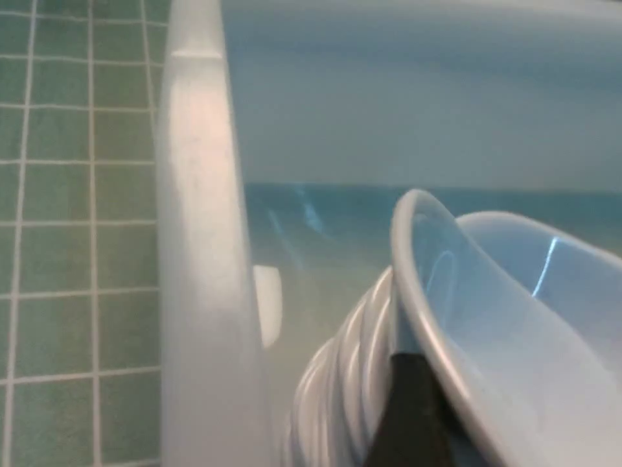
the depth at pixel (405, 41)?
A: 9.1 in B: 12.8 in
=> B
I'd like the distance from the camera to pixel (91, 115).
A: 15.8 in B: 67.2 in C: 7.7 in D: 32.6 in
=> A
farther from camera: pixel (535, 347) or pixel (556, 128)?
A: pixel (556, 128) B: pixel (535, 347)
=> A
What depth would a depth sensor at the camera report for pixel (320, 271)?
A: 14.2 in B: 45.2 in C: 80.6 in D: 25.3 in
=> A
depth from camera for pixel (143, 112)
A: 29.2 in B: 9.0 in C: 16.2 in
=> C
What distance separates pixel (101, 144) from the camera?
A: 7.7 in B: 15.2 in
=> B
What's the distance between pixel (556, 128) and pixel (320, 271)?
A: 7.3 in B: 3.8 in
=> A
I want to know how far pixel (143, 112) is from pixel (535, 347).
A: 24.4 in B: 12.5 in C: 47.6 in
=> B
